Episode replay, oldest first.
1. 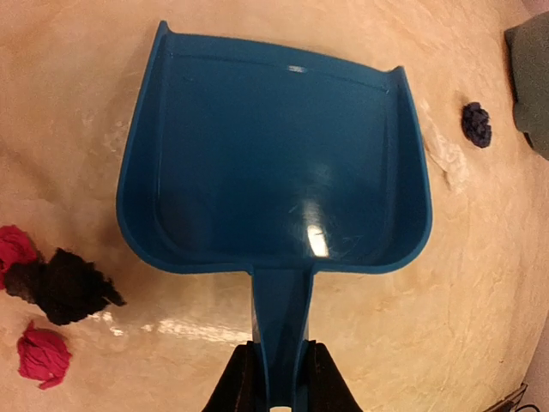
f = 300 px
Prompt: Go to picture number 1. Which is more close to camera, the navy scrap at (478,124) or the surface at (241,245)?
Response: the surface at (241,245)

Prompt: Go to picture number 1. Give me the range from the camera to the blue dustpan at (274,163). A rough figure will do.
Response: about 13cm

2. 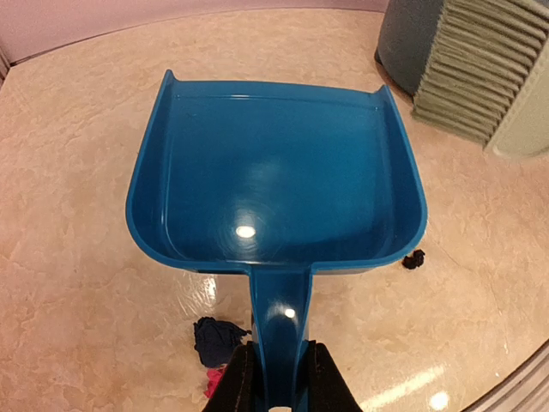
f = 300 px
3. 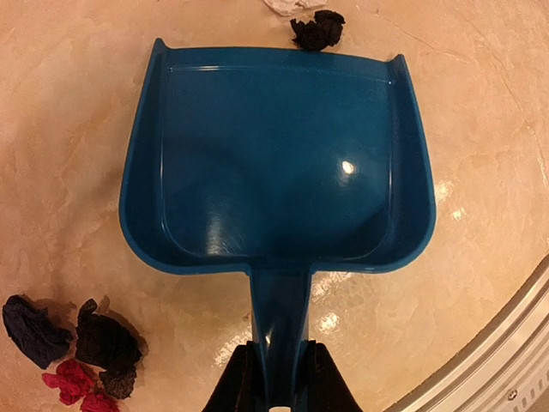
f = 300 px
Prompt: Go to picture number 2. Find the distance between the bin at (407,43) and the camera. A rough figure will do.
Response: about 35cm

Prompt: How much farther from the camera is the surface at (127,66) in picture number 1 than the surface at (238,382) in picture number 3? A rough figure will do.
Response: 5cm

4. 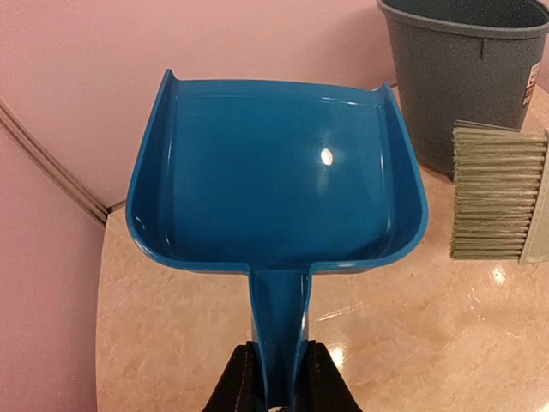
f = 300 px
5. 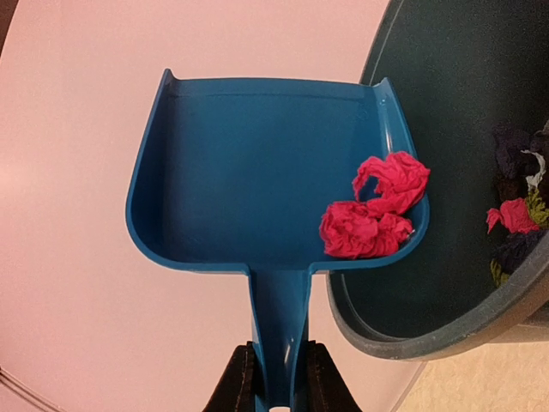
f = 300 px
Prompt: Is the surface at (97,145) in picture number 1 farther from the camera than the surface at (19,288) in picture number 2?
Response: nope

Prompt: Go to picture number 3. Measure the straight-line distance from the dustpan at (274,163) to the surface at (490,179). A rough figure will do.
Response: about 13cm

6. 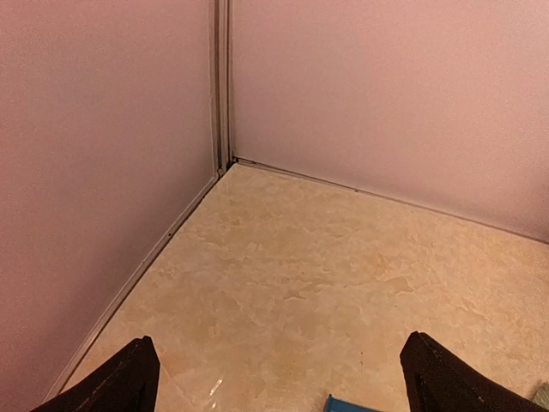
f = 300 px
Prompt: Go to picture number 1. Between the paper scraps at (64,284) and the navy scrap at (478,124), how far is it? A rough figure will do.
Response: about 29cm

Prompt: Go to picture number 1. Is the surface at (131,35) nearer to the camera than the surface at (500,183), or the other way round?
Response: the surface at (131,35)

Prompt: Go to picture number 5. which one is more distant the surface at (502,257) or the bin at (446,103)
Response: the bin at (446,103)

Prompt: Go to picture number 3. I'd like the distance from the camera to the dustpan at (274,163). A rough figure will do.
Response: about 13cm

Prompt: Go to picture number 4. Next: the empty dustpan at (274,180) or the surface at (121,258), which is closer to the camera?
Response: the empty dustpan at (274,180)

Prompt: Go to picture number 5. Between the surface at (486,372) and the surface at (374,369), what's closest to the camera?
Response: the surface at (486,372)

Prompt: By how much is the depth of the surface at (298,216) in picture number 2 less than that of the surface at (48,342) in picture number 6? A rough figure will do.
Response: 14cm

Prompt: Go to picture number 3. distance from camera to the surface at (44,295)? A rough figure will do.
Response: about 14cm

